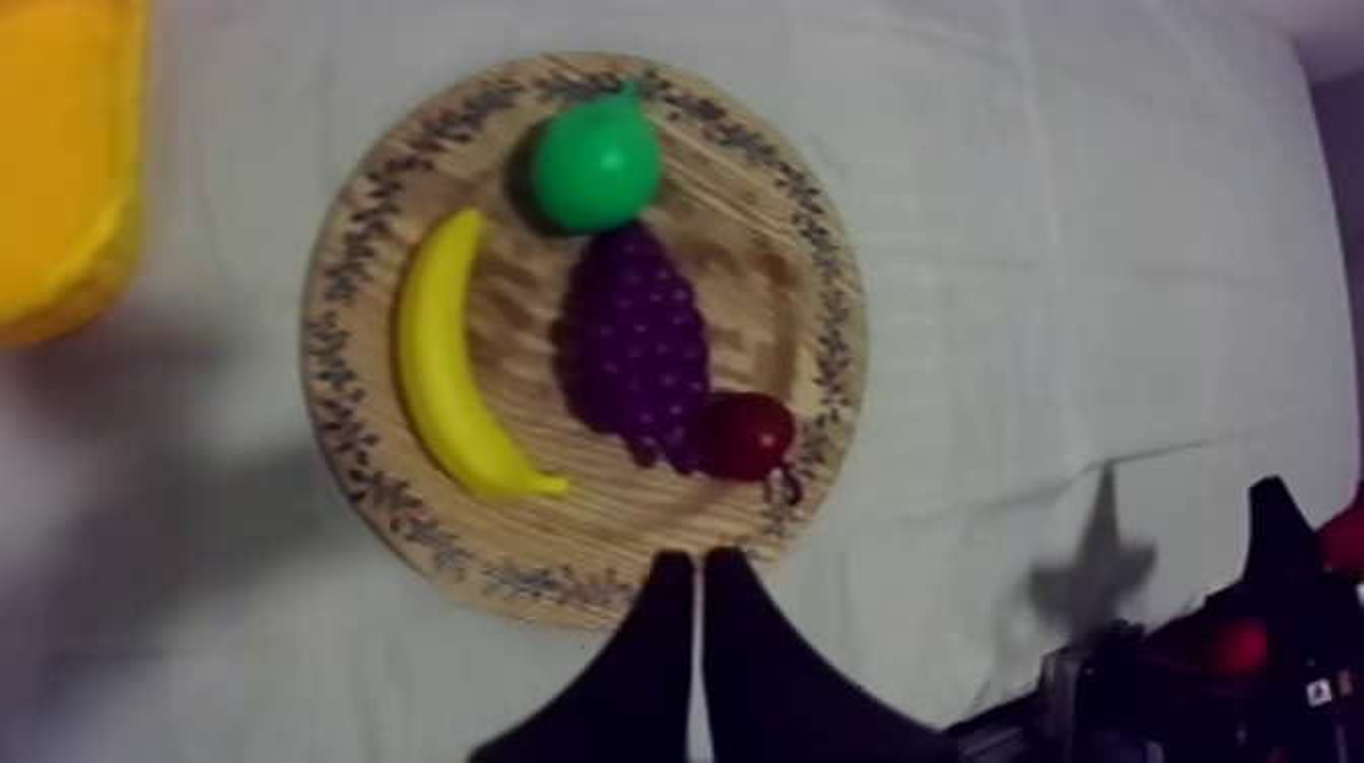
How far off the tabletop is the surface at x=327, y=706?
Its height is 0 inches.
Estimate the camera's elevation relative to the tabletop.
It's 17 inches up.
